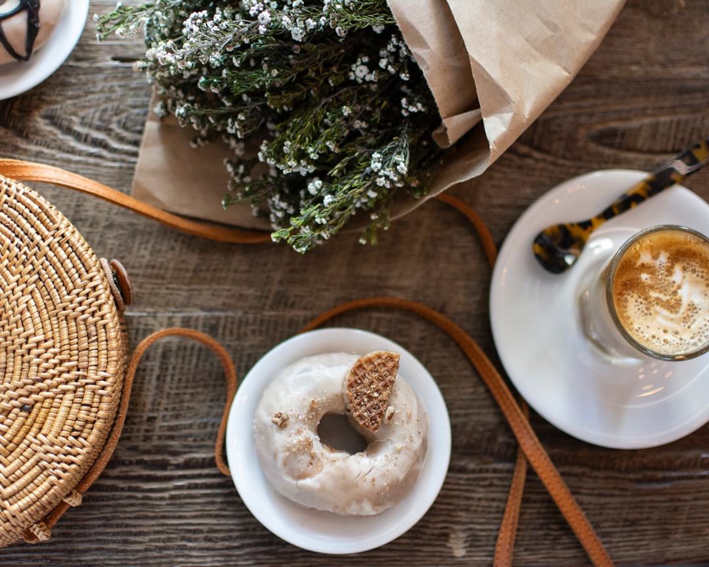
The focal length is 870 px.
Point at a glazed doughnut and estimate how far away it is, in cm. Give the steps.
Pixel: (327, 463)
Edges: (258, 405), (417, 478)
Span in the image = √((417 - 258)² + (478 - 405)²) = 175 px
Physical span ≈ 9.3 cm
Distance = focal length × physical span / span in the image = 870 × 9.3 / 175 = 46.2 cm
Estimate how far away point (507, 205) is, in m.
0.532
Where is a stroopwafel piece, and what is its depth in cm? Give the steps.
Pixel: (371, 387)
Edges: (362, 425), (380, 350)
Span in the image = √((380 - 362)² + (425 - 350)²) = 77 px
Physical span ≈ 4.1 cm
Distance = focal length × physical span / span in the image = 870 × 4.1 / 77 = 46.3 cm
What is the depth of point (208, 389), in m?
0.510
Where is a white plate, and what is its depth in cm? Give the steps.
Pixel: (326, 522)
Edges: (300, 335), (360, 549)
Span in the image = √((360 - 300)² + (549 - 335)²) = 222 px
Physical span ≈ 12.3 cm
Distance = focal length × physical span / span in the image = 870 × 12.3 / 222 = 48.2 cm
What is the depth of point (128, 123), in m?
0.515
